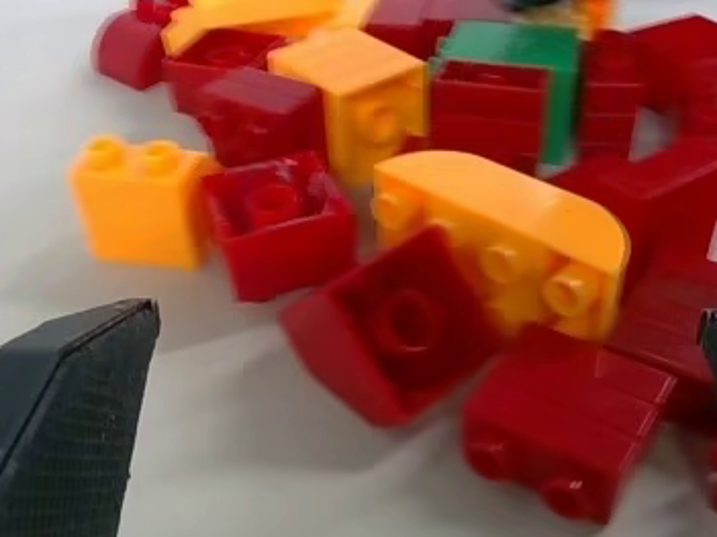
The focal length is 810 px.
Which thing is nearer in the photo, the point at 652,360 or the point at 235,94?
the point at 652,360

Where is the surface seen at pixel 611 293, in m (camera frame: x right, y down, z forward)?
(0.051, 0.005, 0.161)

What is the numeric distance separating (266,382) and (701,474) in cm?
9.5

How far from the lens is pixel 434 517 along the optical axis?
15.4 cm

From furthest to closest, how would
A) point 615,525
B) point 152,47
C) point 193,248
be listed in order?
point 152,47, point 193,248, point 615,525

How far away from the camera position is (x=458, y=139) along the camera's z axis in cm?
22.9

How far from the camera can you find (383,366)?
163 millimetres

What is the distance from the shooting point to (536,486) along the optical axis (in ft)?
0.50

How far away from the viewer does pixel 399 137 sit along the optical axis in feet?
0.76

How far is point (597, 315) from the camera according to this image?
6.44 inches

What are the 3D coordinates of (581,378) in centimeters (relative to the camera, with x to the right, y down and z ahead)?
(4.4, 2.2, 15.6)

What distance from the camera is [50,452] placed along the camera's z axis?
2.75 inches

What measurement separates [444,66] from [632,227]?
0.08 meters

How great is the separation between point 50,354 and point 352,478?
3.85 inches

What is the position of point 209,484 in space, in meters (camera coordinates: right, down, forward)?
(-0.031, 0.045, 0.165)

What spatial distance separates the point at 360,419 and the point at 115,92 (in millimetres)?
189

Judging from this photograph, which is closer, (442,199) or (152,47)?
(442,199)

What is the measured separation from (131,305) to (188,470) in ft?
0.26

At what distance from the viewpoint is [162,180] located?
20.0cm

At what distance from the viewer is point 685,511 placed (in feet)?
0.49

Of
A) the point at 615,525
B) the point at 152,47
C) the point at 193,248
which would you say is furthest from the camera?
the point at 152,47

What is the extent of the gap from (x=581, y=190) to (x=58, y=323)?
5.29 inches

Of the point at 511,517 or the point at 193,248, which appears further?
the point at 193,248
